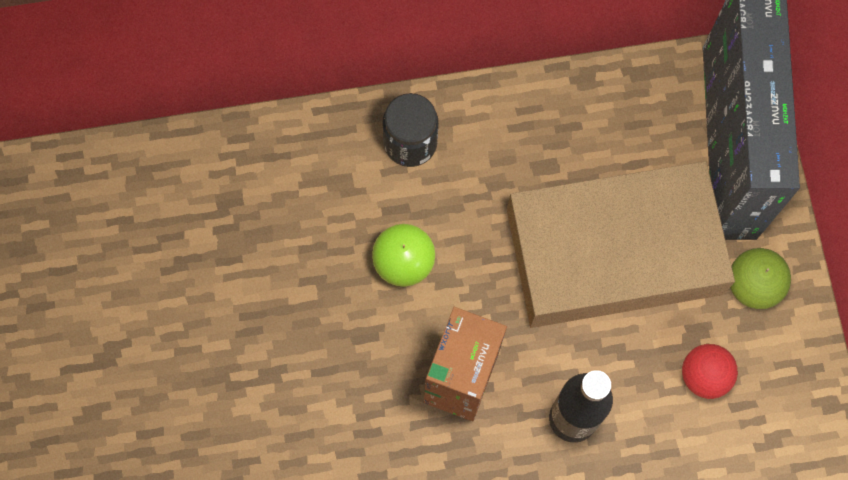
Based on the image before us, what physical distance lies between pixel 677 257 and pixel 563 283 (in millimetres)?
143

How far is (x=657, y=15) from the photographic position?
118.91 inches

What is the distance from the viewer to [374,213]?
1924mm

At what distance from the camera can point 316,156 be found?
76.52 inches

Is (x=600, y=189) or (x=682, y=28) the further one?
(x=682, y=28)

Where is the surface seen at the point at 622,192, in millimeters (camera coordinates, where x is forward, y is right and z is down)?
(1861, 243, -58)

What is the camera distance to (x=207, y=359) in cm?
187.1

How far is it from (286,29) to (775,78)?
144.3 cm

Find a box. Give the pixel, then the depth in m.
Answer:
(463, 363), 1.708 m

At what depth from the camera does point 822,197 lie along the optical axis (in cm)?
292.3

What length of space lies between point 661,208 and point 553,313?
18.7 centimetres

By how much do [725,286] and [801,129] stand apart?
1199 mm

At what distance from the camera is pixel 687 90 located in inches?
77.75

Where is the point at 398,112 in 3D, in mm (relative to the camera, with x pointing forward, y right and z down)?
(1860, -31, -156)

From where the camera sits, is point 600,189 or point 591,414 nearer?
point 591,414

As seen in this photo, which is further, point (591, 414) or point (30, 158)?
point (30, 158)

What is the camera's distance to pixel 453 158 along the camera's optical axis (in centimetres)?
194.5

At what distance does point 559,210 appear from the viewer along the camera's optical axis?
6.082 feet
